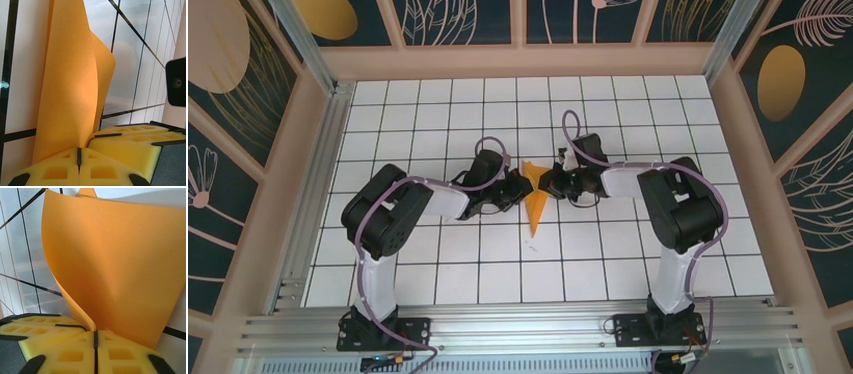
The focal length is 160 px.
**Question:** What distance is the paper located at x=69, y=80 from the camera at? Use centimeters.
**Answer:** 7.9cm

**Question:** What horizontal-and-vertical displacement aligns the gripper with the paper located at x=69, y=80? Use centimeters.
**Answer:** Left by 0.5cm / up by 4.5cm

